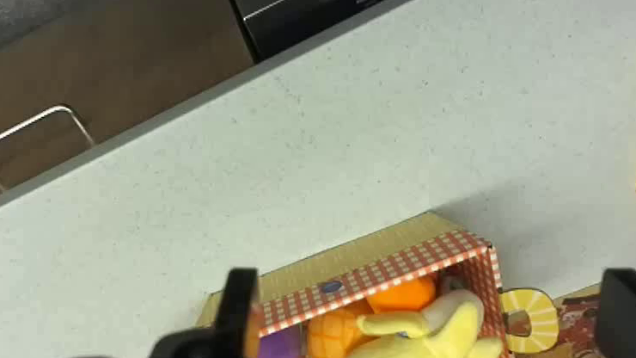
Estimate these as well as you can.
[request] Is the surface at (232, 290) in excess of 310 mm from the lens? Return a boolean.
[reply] false
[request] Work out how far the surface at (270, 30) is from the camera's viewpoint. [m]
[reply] 0.560 m
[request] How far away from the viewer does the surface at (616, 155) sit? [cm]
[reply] 60.5 cm
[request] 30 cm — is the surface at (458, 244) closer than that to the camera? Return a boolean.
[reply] false
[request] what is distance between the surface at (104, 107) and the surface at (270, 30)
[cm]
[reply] 18.9 cm
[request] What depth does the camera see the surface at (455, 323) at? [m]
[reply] 0.481 m
